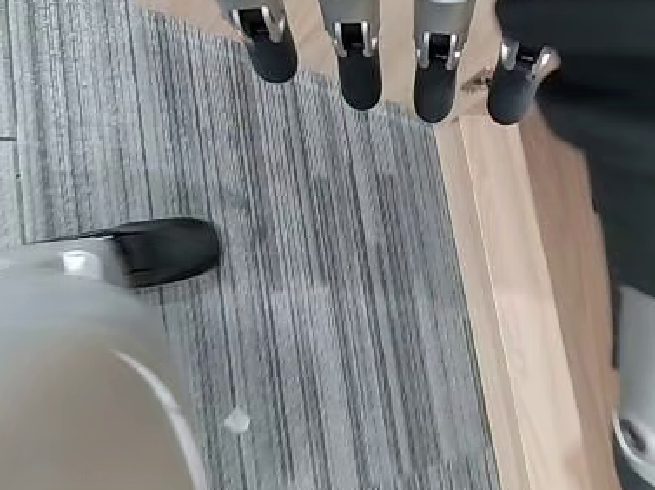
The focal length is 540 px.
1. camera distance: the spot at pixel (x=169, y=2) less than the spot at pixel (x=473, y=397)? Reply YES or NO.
YES.
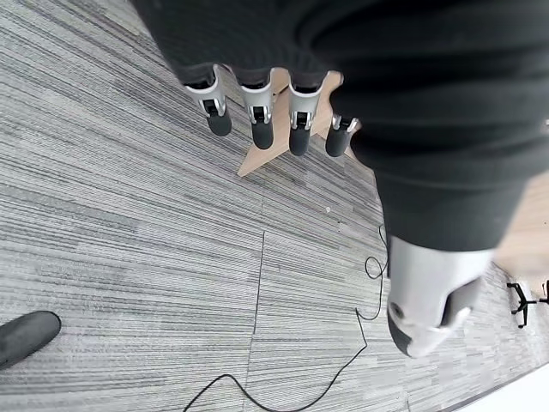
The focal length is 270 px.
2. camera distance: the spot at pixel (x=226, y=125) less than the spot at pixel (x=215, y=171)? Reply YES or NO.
YES.
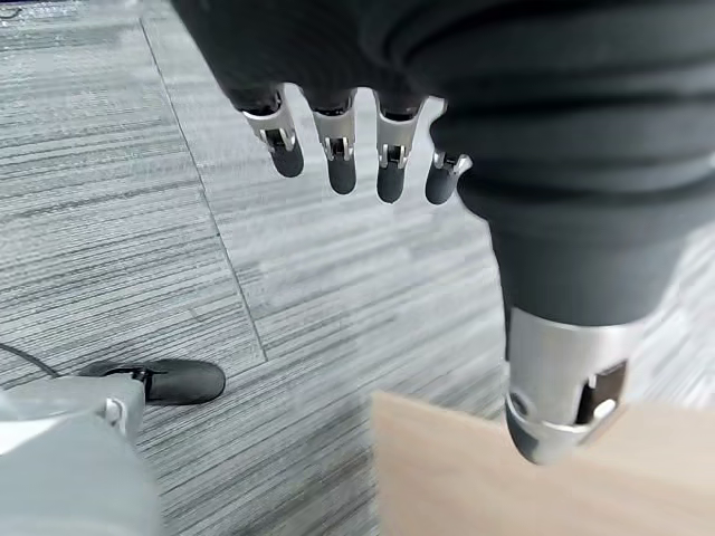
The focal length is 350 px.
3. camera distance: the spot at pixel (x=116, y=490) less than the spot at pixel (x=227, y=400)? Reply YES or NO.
YES.
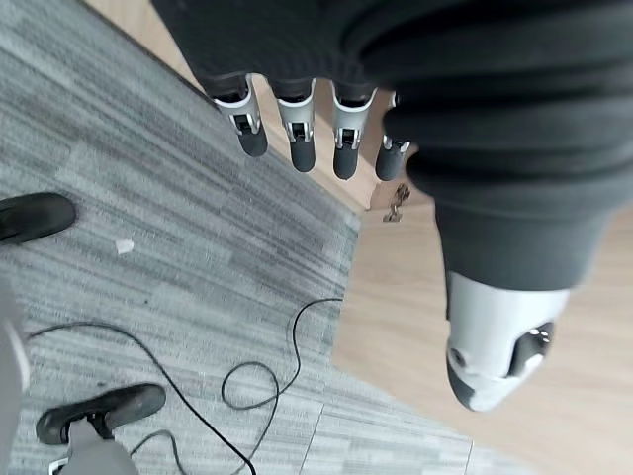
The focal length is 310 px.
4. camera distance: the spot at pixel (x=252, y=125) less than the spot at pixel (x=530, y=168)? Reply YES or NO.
NO.
